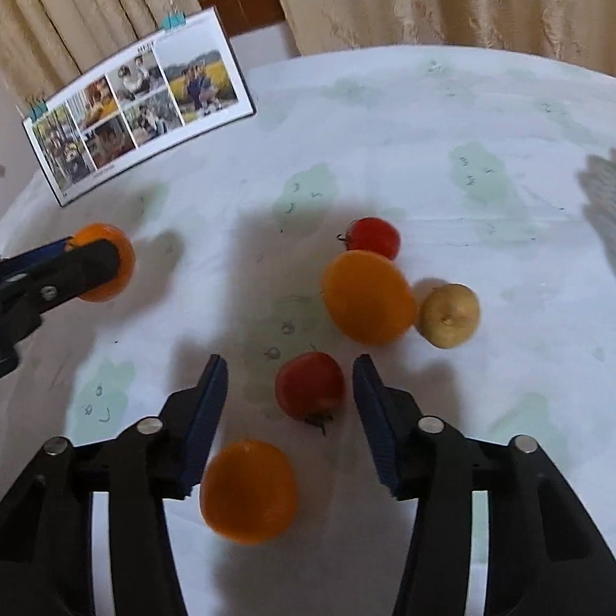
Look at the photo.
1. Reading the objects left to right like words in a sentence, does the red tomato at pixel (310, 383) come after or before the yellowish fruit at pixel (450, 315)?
before
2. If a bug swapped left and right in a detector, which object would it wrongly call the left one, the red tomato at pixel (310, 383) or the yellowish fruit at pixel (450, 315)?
the yellowish fruit
